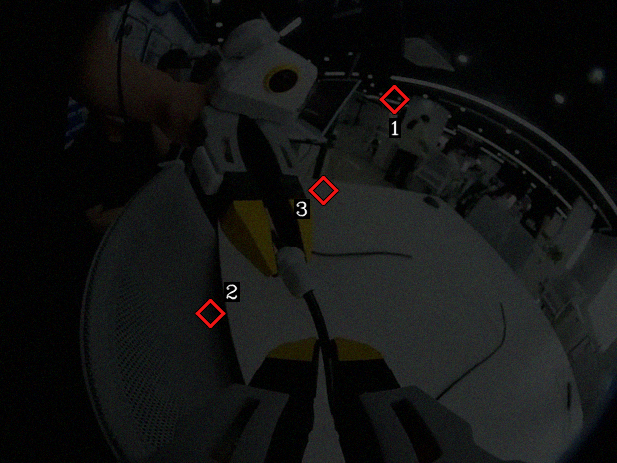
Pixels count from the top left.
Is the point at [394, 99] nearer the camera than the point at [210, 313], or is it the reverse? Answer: the point at [210, 313]
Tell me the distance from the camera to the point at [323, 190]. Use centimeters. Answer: 66 centimetres
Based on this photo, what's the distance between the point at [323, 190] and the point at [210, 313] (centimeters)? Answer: 51 centimetres
